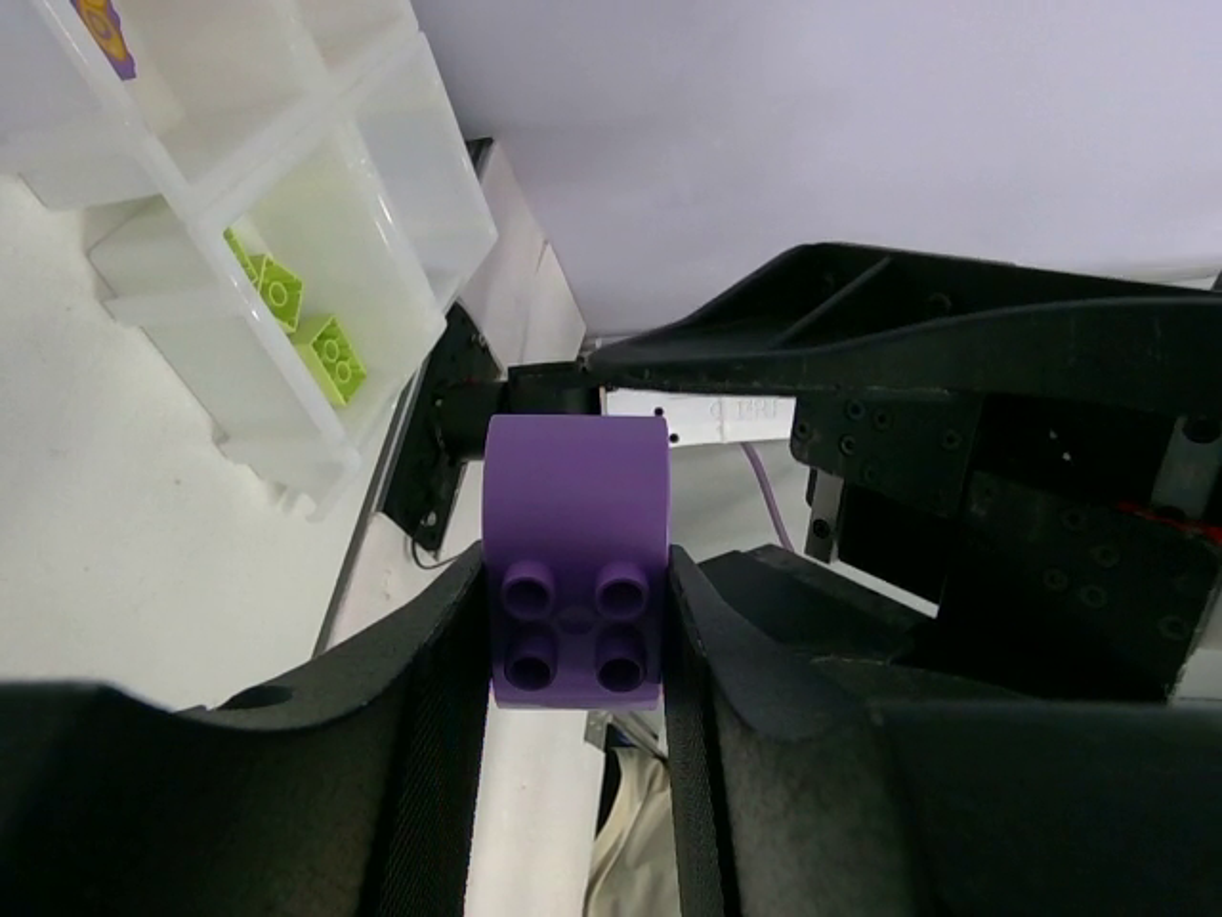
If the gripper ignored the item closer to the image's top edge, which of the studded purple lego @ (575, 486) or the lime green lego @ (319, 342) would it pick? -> the studded purple lego
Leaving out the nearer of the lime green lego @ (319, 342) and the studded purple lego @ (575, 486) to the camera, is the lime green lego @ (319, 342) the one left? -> yes
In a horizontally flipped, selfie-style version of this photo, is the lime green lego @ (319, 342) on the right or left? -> right
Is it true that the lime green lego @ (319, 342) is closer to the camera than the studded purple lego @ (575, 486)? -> no
